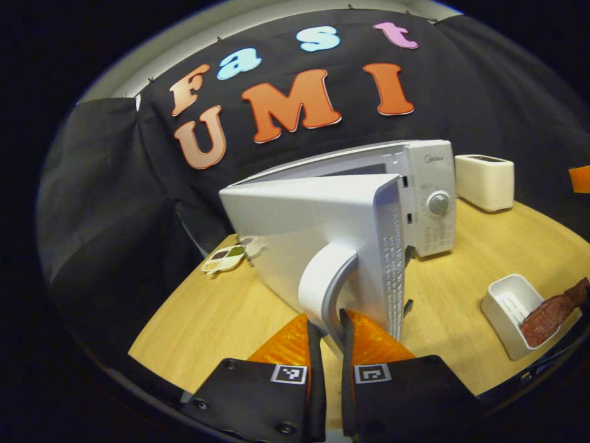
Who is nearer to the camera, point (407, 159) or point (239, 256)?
point (407, 159)
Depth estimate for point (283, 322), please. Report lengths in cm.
30.5 centimetres
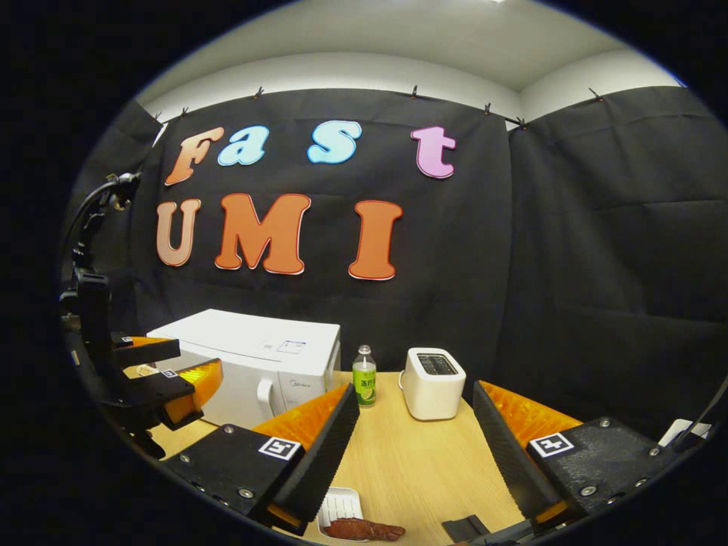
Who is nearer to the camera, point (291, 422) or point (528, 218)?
point (291, 422)
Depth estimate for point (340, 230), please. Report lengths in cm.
81.5 centimetres
